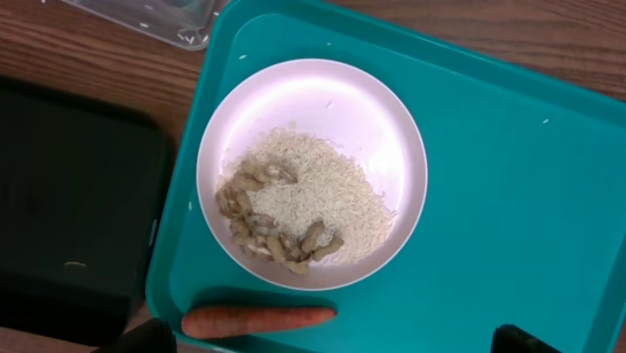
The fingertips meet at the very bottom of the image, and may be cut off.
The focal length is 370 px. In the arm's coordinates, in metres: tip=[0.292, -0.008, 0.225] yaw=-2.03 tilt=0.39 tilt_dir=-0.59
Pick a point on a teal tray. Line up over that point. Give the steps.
Teal tray: pixel (553, 159)
Spot straight below the gripper: (318, 231)
Error right in the picture ≈ 0.207 m
Error up in the picture ≈ 0.061 m
Picture right, in the arm's axes = (cos(yaw), sin(yaw)) = (cos(-2.03), sin(-2.03)) = (-0.443, -0.896)
Picture up, in the arm's axes = (-sin(yaw), cos(yaw)) = (0.896, -0.443)
Move = error right · picture right + error up · picture up = 0.207 · (-0.443, -0.896) + 0.061 · (0.896, -0.443) = (-0.037, -0.212) m
Target = tip + move = (0.292, -0.008) + (-0.037, -0.212) = (0.255, -0.220) m
Distance to move = √((-0.037)² + (-0.212)²) = 0.215 m
Already lined up (within 0.02 m)? 0.215 ≥ 0.02, so no
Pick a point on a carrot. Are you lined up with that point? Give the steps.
Carrot: pixel (222, 321)
Spot straight below the gripper: (318, 231)
Error right in the picture ≈ -0.077 m
Error up in the picture ≈ -0.074 m
Picture right, in the arm's axes = (cos(yaw), sin(yaw)) = (cos(-2.03), sin(-2.03)) = (-0.443, -0.896)
Picture up, in the arm's axes = (-sin(yaw), cos(yaw)) = (0.896, -0.443)
Move = error right · picture right + error up · picture up = -0.077 · (-0.443, -0.896) + (-0.074) · (0.896, -0.443) = (-0.032, 0.102) m
Target = tip + move = (0.292, -0.008) + (-0.032, 0.102) = (0.260, 0.094) m
Distance to move = √((-0.032)² + 0.102²) = 0.107 m
Lined up (within 0.02 m)? 0.107 ≥ 0.02, so no
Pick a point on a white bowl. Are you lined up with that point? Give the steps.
White bowl: pixel (311, 92)
Spot straight below the gripper: (318, 231)
Error right in the picture ≈ -0.007 m
Error up in the picture ≈ 0.113 m
Picture right, in the arm's axes = (cos(yaw), sin(yaw)) = (cos(-2.03), sin(-2.03)) = (-0.443, -0.896)
Picture up, in the arm's axes = (-sin(yaw), cos(yaw)) = (0.896, -0.443)
Move = error right · picture right + error up · picture up = -0.007 · (-0.443, -0.896) + 0.113 · (0.896, -0.443) = (0.104, -0.044) m
Target = tip + move = (0.292, -0.008) + (0.104, -0.044) = (0.396, -0.052) m
Distance to move = √(0.104² + (-0.044)²) = 0.113 m
Lined up (within 0.02 m)? 0.113 ≥ 0.02, so no
